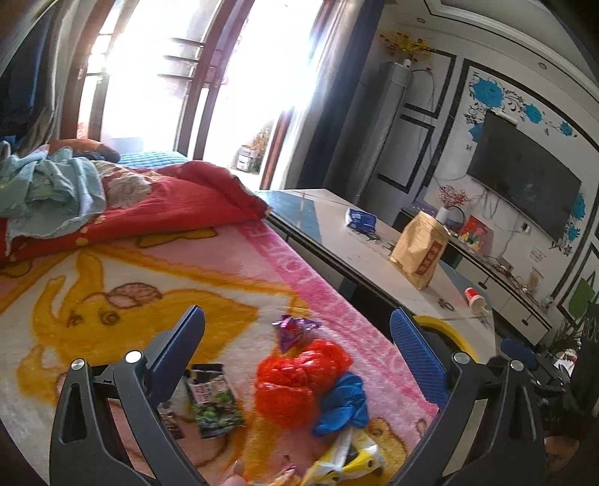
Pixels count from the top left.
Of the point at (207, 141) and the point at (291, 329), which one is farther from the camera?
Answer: The point at (207, 141)
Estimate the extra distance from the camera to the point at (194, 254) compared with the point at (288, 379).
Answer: 17.0 centimetres
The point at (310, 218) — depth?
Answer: 103.6 centimetres
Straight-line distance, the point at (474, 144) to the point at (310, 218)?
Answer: 197.2 centimetres
